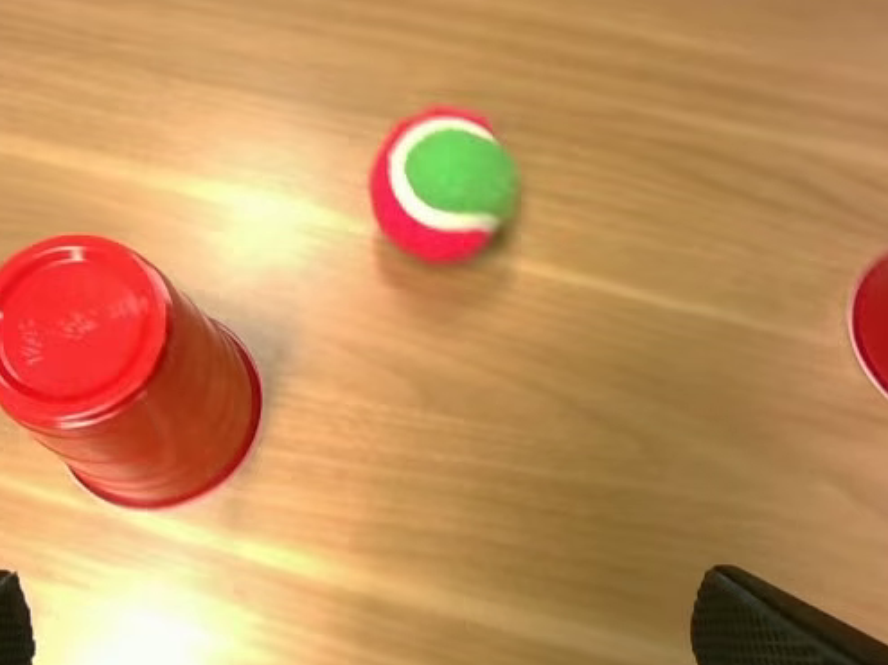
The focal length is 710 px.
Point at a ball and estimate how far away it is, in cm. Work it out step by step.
Position in the image: (443, 182)
Edges: (389, 238), (493, 134)
Span in pixels = sqrt((493 - 389)^2 + (238 - 134)^2) = 147 px
Physical span ≈ 6.3 cm
Depth = focal length * physical span / span in pixels = 710 * 6.3 / 147 = 30.4 cm
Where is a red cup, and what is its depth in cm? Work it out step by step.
Position in the image: (90, 349)
Edges: (46, 445), (185, 296)
Span in pixels = sqrt((185 - 46)^2 + (445 - 296)^2) = 204 px
Physical span ≈ 6.4 cm
Depth = focal length * physical span / span in pixels = 710 * 6.4 / 204 = 22.3 cm
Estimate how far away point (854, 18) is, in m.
0.39
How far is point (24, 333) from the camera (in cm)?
21.5
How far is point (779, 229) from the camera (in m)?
0.36
